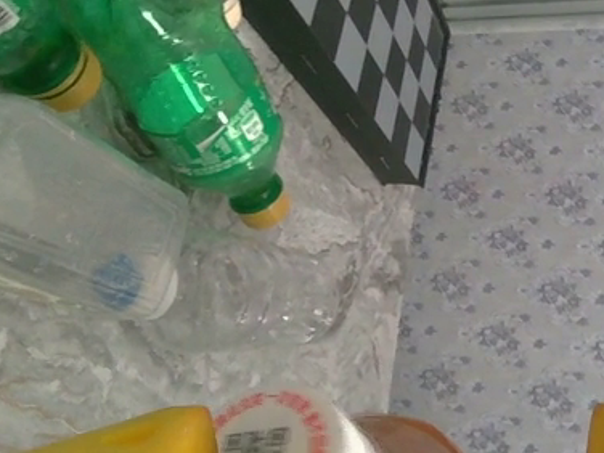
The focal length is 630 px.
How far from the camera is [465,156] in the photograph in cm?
76.7

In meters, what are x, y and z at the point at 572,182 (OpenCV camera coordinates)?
(0.316, -0.051, 0.703)

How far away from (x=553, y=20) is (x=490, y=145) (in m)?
0.180

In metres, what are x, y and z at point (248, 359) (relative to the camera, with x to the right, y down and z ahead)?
(-0.034, 0.087, 0.428)

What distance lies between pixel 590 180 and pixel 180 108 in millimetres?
562

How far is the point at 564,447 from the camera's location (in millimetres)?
643

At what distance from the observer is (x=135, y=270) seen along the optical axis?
26.2 cm

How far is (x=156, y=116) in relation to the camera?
0.292 metres

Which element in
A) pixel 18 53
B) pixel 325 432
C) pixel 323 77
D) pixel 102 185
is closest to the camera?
pixel 325 432

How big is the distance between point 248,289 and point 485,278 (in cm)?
46.9

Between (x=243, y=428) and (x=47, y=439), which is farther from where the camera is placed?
(x=47, y=439)

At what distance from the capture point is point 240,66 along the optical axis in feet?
0.961

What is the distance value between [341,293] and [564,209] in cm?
31.6

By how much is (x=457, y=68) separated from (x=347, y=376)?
445 millimetres

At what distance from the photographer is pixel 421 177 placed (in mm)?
593

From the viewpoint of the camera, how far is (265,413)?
10.8 cm

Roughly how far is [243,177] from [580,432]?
1.790 ft

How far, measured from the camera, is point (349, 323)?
570 millimetres

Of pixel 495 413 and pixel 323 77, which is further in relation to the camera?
pixel 495 413

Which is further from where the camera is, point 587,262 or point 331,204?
point 587,262

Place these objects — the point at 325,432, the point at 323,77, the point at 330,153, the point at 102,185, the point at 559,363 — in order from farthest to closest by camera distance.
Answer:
the point at 559,363 > the point at 330,153 > the point at 323,77 > the point at 102,185 > the point at 325,432

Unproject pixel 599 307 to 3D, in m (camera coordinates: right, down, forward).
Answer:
(0.327, 0.090, 0.659)

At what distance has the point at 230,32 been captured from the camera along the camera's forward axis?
29.1 centimetres
